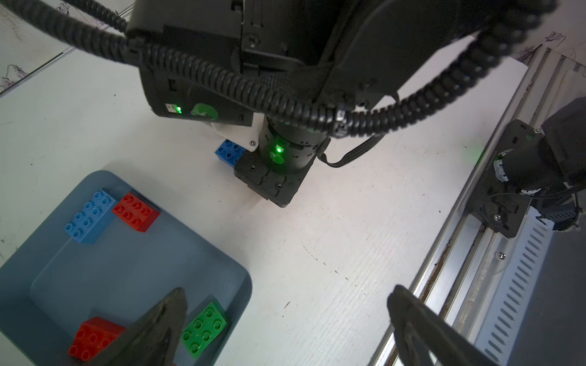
Side to side, the width of the green brick near (x=208, y=324) is about three centimetres.
Seen from the camera, the green brick near (x=208, y=324) lies at a depth of twenty-five centimetres.
